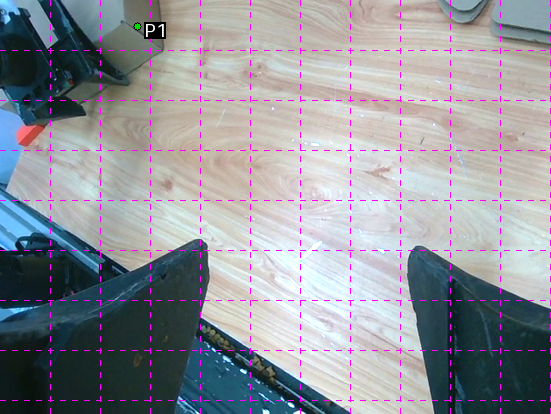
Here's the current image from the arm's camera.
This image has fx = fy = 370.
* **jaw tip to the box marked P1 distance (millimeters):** 448
